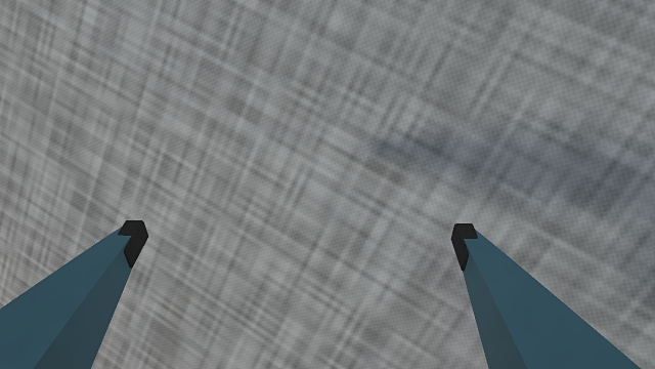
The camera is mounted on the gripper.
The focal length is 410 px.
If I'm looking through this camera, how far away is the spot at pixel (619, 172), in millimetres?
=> Looks like 164 millimetres.
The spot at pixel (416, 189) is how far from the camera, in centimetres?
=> Somewhere near 18.8 centimetres.
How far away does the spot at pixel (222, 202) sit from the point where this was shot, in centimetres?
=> It's roughly 21.9 centimetres from the lens.
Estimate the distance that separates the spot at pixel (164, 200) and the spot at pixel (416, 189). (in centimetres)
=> About 13.7 centimetres.
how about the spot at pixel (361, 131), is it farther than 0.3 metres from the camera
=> no
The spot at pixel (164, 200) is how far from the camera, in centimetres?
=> It's roughly 23.0 centimetres from the lens.
